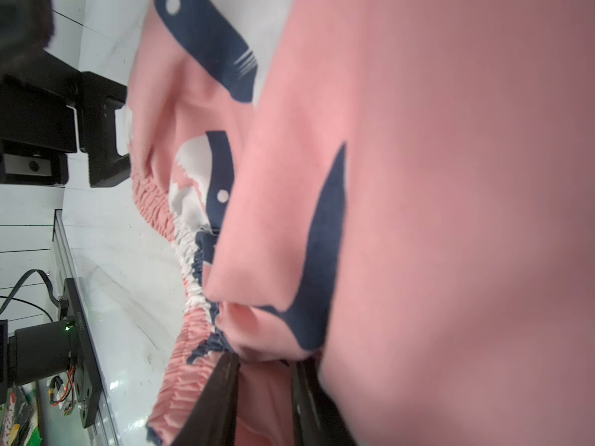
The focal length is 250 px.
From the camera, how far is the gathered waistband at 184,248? 10.0 cm
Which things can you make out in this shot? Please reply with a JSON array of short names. ["pink patterned fabric", "dark gripper fingers", "black mechanical parts", "pale glossy surface", "dark box with a green light", "black cable", "colored wires"]
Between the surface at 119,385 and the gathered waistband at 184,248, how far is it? 21.6 cm
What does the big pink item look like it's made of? It seems to be made of a soft, smooth fabric.
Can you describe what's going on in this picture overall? A close-up view shows a bunched-up piece of pink fabric with navy and white patterning and a gathered, elastic-looking edge, with dark gripper fingers at the bottom of the view. Behind it is a pale, glossy surface, with black mechanical parts at the upper left. Some dark equipment with a small green light and colored wires sits at the lower left.
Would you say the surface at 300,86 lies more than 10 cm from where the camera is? No
